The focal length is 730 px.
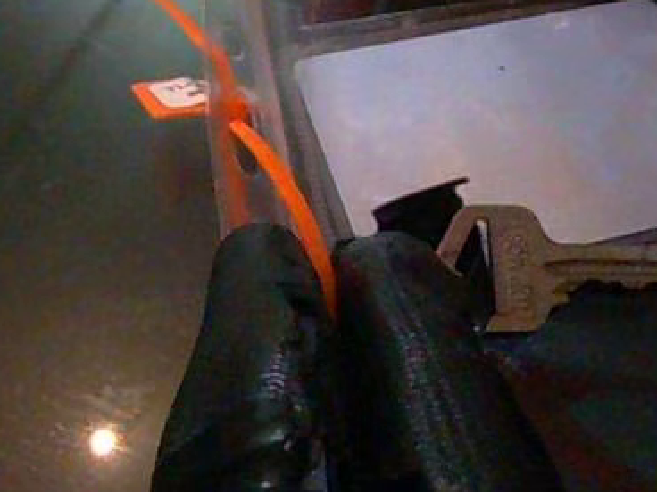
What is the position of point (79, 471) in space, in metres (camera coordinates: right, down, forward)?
(-0.051, 0.046, 0.144)

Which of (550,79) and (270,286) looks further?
(550,79)

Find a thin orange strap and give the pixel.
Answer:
[284,184]

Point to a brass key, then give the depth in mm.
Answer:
(554, 271), 148 mm

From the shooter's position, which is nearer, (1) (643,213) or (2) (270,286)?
(2) (270,286)

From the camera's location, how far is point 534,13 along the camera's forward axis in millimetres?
205

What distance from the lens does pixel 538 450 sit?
0.066 m

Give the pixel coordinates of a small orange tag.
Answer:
[166, 97]

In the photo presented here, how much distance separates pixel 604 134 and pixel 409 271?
122 millimetres

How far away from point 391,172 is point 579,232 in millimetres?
44

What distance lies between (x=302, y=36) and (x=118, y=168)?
0.202 feet

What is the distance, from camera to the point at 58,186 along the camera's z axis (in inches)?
6.80

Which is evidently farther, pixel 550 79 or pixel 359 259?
pixel 550 79

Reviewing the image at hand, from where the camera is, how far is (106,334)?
158mm

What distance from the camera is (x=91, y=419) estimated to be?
149 millimetres

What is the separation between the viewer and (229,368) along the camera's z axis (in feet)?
0.216

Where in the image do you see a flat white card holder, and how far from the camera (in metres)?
(538,111), 0.187 metres

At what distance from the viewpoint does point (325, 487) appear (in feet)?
0.212

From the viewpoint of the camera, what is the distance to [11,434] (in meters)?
0.146

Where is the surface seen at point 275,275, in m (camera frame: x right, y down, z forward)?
(-0.006, 0.003, 0.078)
